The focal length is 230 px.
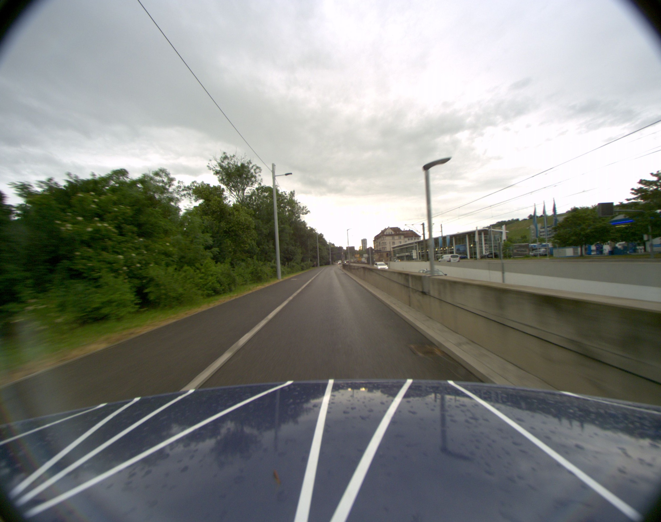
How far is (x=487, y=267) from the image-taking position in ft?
57.0

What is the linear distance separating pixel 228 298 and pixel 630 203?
4649 centimetres

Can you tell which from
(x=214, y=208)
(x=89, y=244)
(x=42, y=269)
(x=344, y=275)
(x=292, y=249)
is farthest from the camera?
(x=292, y=249)

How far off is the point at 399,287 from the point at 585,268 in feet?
32.5

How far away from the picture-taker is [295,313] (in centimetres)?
775

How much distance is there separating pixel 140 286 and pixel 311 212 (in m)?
46.5

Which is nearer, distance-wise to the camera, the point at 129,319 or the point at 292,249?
the point at 129,319

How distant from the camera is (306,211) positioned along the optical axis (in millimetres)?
54046

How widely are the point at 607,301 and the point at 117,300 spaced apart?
18485mm

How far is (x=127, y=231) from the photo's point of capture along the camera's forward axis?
980 centimetres

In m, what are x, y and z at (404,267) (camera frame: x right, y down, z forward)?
(11.74, 0.67, 37.77)

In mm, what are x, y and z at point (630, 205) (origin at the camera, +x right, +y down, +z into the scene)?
(36358, -7075, 28244)

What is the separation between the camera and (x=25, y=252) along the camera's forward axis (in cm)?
682

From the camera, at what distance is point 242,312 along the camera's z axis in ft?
26.1

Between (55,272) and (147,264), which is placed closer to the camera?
(55,272)

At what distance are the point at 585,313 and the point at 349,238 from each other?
23.2m

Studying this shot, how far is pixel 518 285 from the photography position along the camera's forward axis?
47.7 ft

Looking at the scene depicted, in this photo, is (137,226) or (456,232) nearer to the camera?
(137,226)

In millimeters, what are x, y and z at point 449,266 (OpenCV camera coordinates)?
(11682, 343, 23110)

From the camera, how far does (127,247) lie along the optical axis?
982cm

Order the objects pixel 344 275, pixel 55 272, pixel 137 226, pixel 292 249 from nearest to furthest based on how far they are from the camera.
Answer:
1. pixel 55 272
2. pixel 137 226
3. pixel 344 275
4. pixel 292 249

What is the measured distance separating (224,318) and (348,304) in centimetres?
444

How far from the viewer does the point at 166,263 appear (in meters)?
10.8
